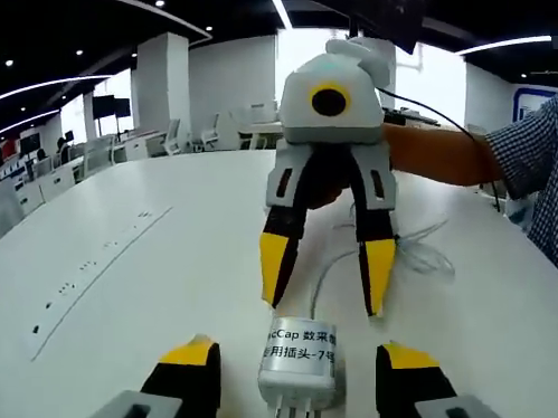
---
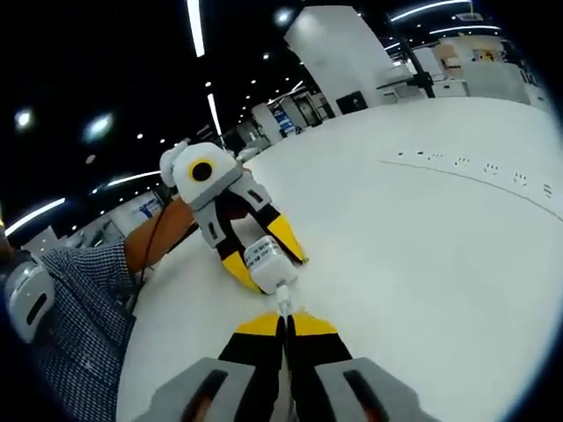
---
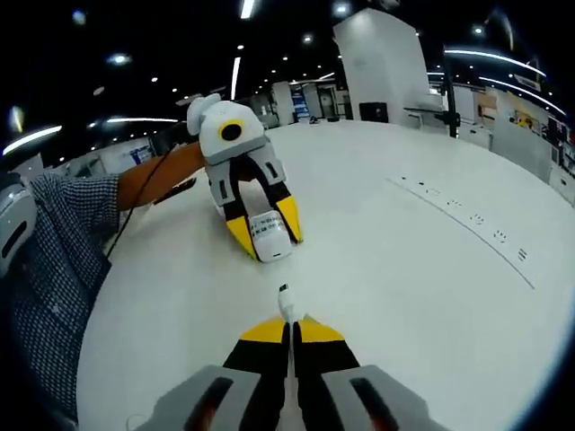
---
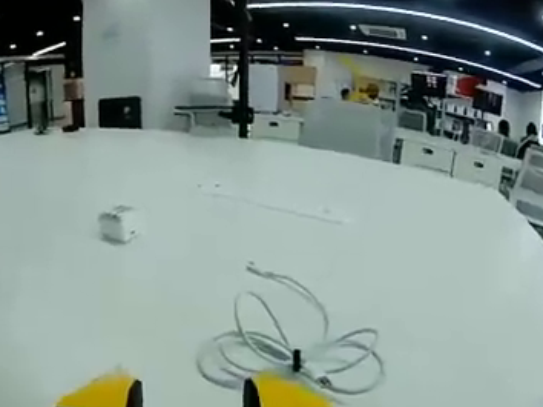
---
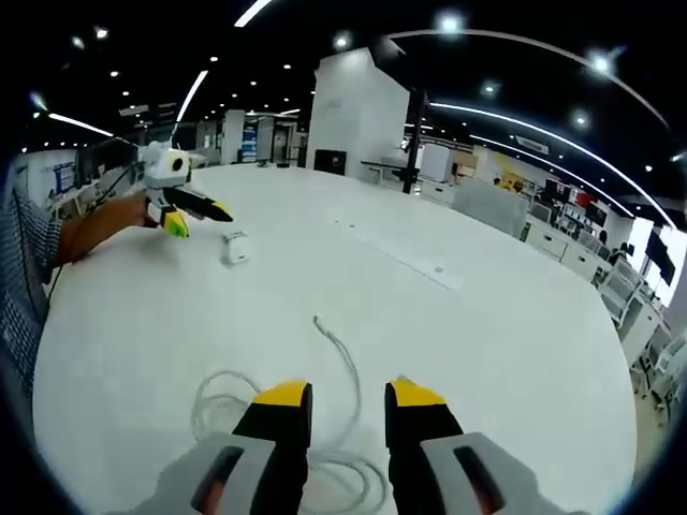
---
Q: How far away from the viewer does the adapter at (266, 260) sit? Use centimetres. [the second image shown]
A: approx. 15.4 cm
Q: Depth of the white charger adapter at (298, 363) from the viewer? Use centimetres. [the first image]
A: approx. 9.0 cm
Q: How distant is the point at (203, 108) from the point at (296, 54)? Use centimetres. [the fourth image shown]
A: approx. 491.3 cm
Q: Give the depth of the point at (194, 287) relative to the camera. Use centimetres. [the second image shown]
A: approx. 25.9 cm
